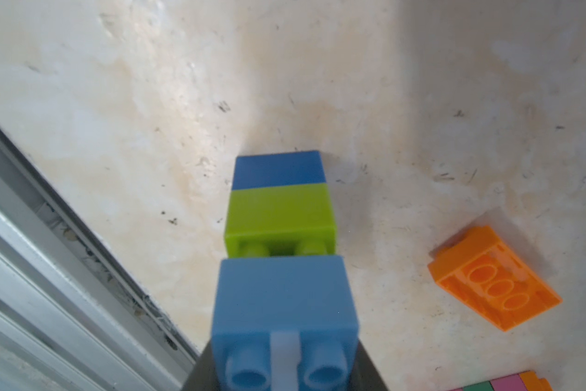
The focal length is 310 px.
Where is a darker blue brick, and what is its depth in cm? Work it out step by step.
Position in the image: (277, 170)
Opposite edges: (234, 173), (322, 166)
Size in pixels = √((322 − 234)² + (173 − 166)²) = 88 px
Real size ≈ 3.1 cm
Depth = focal length × real size ÷ size in pixels = 310 × 3.1 ÷ 88 = 10.9 cm
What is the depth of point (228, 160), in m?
0.116
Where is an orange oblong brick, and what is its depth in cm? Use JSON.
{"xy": [495, 279], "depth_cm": 14.6}
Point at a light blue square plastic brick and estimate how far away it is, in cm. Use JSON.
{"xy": [283, 301], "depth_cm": 7.1}
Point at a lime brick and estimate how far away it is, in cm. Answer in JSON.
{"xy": [281, 216], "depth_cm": 9.0}
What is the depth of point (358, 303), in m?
0.169
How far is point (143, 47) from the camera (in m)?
0.094
